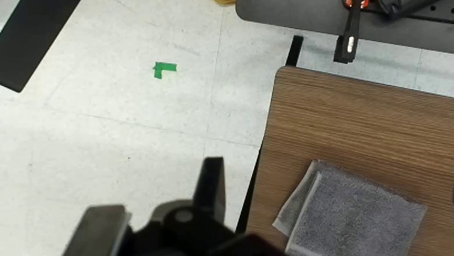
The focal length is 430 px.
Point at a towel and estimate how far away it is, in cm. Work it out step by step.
Location: (360, 216)
Opposite edges: (286, 200), (407, 253)
Apparent span = √((407 - 286)² + (253 - 200)²) = 132 px
True span ≈ 19.0 cm
Depth = focal length · true span / apparent span = 430 · 19.0 / 132 = 61.9 cm
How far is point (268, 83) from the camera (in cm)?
144.7
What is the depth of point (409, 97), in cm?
60.9
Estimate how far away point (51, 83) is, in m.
1.548
